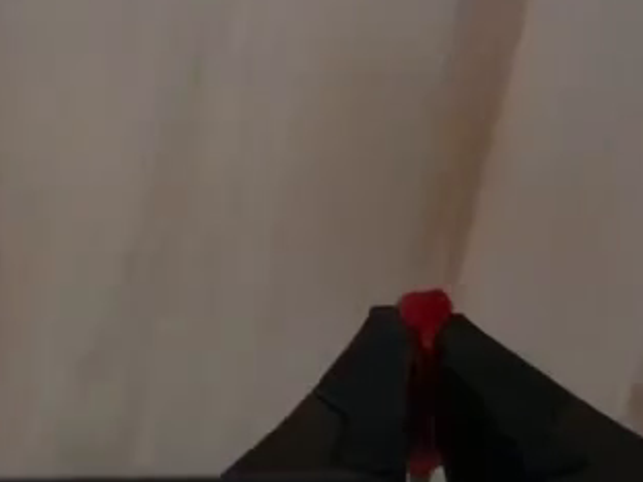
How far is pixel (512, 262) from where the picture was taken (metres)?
0.150 m
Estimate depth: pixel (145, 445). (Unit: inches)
6.5 in
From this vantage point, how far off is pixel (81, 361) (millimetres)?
162 mm
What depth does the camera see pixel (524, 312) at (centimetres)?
15.2 cm
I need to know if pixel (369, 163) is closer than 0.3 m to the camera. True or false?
True
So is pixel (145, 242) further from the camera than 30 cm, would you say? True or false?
False
